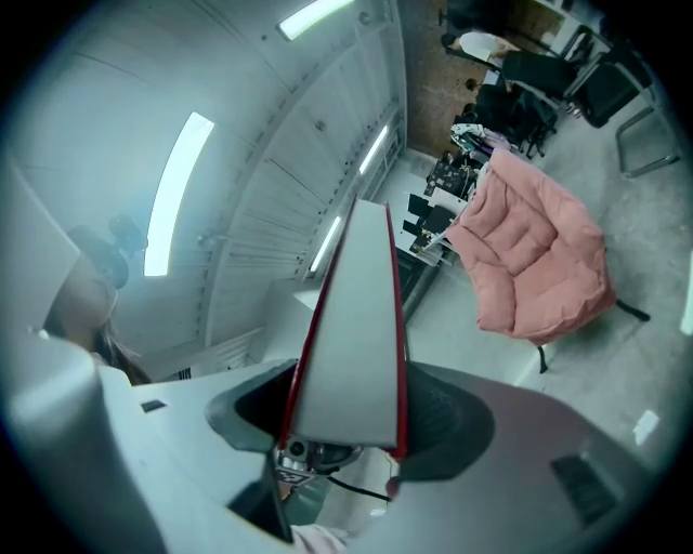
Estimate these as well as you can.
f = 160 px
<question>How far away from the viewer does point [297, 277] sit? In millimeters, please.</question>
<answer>3392 mm</answer>
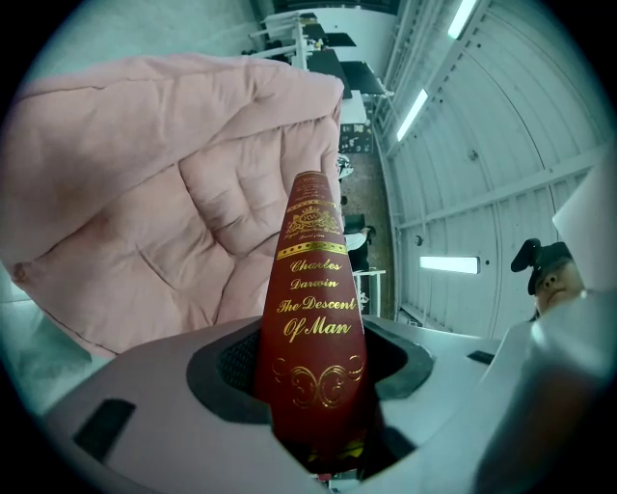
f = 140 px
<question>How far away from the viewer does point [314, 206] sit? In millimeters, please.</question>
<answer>128 mm</answer>
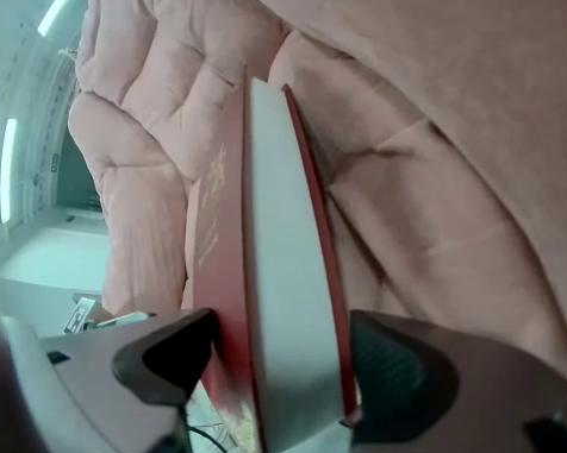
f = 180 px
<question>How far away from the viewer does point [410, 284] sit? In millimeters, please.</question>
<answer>62 mm</answer>
